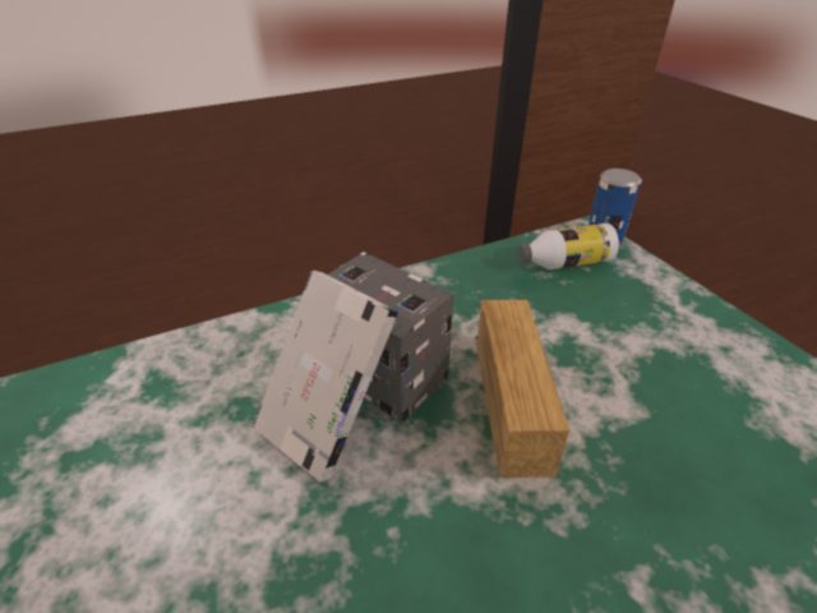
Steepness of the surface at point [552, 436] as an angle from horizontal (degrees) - 88°
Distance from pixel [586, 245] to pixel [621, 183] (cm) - 12 cm
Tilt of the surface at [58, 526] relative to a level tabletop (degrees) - 0°
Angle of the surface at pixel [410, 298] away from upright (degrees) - 90°
